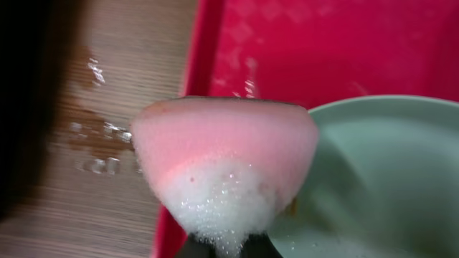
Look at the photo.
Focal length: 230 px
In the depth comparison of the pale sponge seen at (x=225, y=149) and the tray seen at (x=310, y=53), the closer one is the pale sponge.
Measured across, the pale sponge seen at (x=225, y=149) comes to 53 mm.
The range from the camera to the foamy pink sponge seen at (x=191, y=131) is 79 mm.
